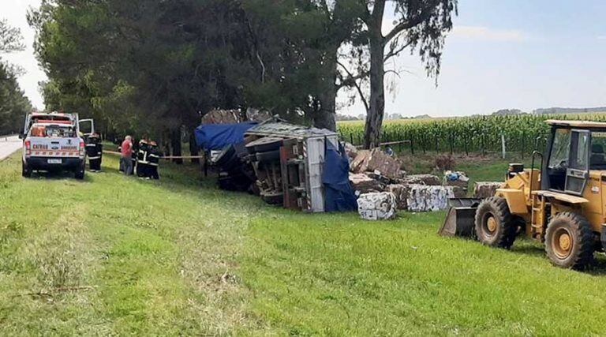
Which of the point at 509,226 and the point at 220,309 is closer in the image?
the point at 220,309

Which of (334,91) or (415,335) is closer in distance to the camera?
(415,335)

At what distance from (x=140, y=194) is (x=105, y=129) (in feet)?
105

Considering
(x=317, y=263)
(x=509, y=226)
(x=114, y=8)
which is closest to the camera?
(x=317, y=263)

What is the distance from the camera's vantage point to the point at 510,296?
8.71 m

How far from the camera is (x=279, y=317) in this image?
6.86 meters

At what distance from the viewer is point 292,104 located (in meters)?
27.0

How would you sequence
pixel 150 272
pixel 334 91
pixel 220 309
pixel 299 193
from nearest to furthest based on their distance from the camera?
pixel 220 309 → pixel 150 272 → pixel 299 193 → pixel 334 91

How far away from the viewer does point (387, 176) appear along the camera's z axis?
22250mm

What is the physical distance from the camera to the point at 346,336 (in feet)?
21.6

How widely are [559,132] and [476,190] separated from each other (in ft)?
23.7

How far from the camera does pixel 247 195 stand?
2262 cm

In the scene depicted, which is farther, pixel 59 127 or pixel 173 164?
pixel 173 164

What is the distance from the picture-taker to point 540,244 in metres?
13.5

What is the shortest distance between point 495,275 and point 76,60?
2146 cm

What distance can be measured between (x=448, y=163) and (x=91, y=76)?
1742 cm

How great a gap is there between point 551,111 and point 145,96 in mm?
43876

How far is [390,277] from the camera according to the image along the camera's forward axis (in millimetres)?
9531

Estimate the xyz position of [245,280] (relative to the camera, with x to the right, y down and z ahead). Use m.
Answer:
(-0.73, 1.42, 8.33)

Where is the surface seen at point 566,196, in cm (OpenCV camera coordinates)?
(453, 49, 1135)

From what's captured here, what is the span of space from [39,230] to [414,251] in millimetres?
6227

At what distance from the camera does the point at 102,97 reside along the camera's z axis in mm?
31219

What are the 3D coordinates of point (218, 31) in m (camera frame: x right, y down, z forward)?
(-3.48, -5.64, 27.05)
